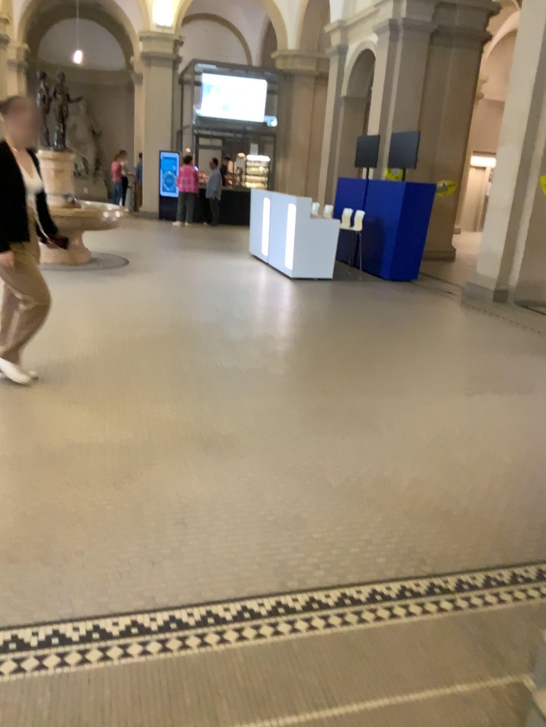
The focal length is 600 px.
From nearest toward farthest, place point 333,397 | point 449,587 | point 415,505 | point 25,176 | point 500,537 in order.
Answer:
point 449,587, point 500,537, point 415,505, point 25,176, point 333,397

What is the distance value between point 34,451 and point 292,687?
1.89 meters

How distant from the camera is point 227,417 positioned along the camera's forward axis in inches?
145

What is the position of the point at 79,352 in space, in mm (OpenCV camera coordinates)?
(-1472, -70, 4574)

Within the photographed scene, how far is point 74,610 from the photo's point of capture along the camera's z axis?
79.1 inches

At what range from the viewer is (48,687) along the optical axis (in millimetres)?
1707

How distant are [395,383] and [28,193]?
2799 mm

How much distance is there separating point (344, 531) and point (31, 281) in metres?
2.49

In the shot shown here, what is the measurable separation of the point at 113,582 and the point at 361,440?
5.80 ft

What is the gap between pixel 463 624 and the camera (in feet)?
6.86

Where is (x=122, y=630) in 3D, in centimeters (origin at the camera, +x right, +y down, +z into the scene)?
(-49, 87, 194)

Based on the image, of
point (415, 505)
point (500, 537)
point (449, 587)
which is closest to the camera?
point (449, 587)

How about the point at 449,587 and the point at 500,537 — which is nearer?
the point at 449,587

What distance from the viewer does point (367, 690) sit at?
1779 mm

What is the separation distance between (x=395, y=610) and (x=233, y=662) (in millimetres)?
620

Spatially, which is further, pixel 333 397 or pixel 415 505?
pixel 333 397

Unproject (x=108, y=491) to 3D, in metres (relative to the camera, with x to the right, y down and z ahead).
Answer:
(-0.76, 0.59, 2.75)

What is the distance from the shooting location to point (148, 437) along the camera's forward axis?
3.32 m

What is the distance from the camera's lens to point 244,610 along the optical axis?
6.80ft

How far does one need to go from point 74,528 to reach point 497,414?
2.85 meters

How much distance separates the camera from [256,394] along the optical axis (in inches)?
160

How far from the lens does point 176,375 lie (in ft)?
14.1
